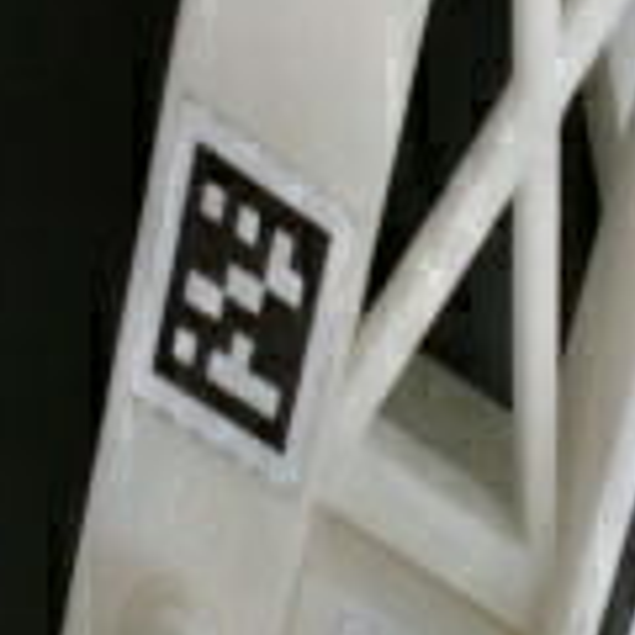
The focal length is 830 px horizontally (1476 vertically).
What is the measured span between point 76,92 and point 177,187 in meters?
0.109

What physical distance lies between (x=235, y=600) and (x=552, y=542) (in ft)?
0.167

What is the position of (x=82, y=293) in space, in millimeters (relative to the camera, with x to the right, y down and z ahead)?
(-60, -3, 223)

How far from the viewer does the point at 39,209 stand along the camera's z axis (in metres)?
0.220

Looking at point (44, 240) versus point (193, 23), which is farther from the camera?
point (44, 240)

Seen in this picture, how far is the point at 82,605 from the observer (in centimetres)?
12.4

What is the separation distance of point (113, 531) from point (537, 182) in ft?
0.224

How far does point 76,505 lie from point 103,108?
0.061m

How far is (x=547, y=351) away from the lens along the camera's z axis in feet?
0.418

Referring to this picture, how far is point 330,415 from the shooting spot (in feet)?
0.395

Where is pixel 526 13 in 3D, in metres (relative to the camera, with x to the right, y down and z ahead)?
(0.031, -0.025, 0.121)

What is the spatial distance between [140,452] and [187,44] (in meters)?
0.033

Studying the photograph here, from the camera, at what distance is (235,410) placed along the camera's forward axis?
0.120 metres

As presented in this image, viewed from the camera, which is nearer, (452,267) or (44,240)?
(452,267)

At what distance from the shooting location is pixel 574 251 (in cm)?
21.6

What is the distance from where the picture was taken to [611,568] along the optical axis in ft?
0.405

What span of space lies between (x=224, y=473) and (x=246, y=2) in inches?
1.47

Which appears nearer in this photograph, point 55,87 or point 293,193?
point 293,193

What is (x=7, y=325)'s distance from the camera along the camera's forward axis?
22.4 centimetres

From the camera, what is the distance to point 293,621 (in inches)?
4.94

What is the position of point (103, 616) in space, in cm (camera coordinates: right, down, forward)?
(-3.1, 2.5, 12.4)
